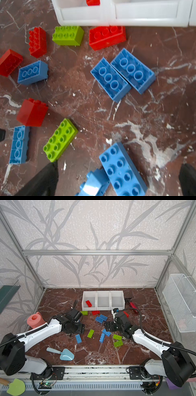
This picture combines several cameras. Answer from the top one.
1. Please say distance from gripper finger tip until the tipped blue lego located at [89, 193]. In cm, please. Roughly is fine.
10 centimeters.
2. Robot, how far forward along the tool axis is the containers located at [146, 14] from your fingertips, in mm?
162 millimeters.
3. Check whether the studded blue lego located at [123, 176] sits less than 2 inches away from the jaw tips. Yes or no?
No.
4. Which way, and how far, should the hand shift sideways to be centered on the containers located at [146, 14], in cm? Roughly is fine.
5 centimeters right.
